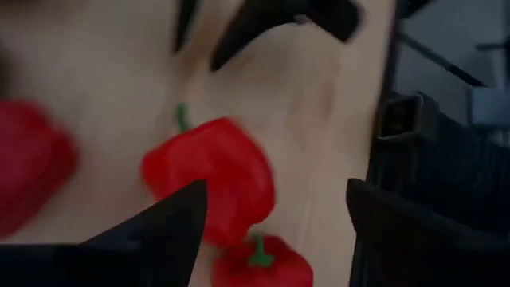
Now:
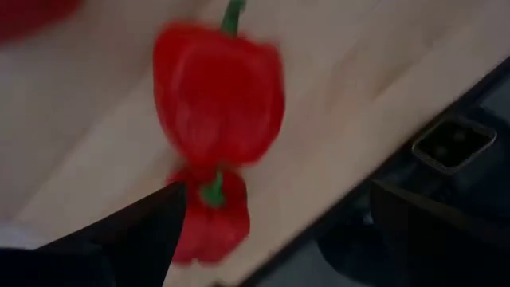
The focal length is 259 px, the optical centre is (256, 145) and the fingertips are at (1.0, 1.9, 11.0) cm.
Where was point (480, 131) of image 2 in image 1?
[410, 97]
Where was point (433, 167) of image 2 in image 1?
[402, 139]
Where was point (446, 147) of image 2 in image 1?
[398, 121]
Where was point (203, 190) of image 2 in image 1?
[252, 260]
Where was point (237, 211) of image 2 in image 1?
[290, 258]
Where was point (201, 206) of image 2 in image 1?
[258, 272]
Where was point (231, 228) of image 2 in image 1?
[296, 270]
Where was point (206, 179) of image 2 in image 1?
[249, 252]
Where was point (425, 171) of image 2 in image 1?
[399, 146]
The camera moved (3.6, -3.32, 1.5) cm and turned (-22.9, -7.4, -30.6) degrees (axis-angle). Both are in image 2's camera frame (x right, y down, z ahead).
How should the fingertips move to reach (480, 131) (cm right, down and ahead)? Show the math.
Same point in image 1: (410, 97)
Lens distortion: small
With the camera's turn undone = (410, 97) rotated by (22.9, 7.4, 30.6) degrees = (511, 91)
Disparity in y = 91 - 131 = -40 px
Pixels from centre = 91 - 145 = -54 px
Depth = (focal length * move down - pixels from centre * move ahead) / disparity = (259 * (-3.32) - (-54) * 1.5) / (-40) = (-859.88 - (-81)) / (-40) = -778.88 / (-40) = 19.5 cm
Right of the camera: about 17.1 cm
Down from the camera: about -1.1 cm
Offset = (right, down, depth) - fingertips = (17.1, -1.1, 19.5) - (1.0, 1.9, 11.0) = (16.1, -3.0, 8.5) cm
Would closing now pinch that exact spot? no
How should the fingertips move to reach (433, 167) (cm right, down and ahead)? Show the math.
Same point in image 1: (402, 139)
Lens distortion: small
With the camera's turn undone = (402, 139) rotated by (22.9, 7.4, 30.6) degrees = (463, 127)
Disparity in y = 127 - 167 = -40 px
Pixels from centre = 127 - 145 = -18 px
Depth = (focal length * move down - pixels from centre * move ahead) / disparity = (259 * (-3.32) - (-18) * 1.5) / (-40) = (-859.88 - (-27)) / (-40) = -832.88 / (-40) = 20.8 cm
Right of the camera = (x - centre x) * depth / focal length = (433 - 256) * 20.8 / 259 = 14.2 cm
Down from the camera = (y - centre y) * depth / focal length = (167 - 145) * 20.8 / 259 = 1.8 cm
Offset = (right, down, depth) - fingertips = (14.2, 1.8, 20.8) - (1.0, 1.9, 11.0) = (13.2, -0.1, 9.8) cm
Would closing now pinch that exact spot? no
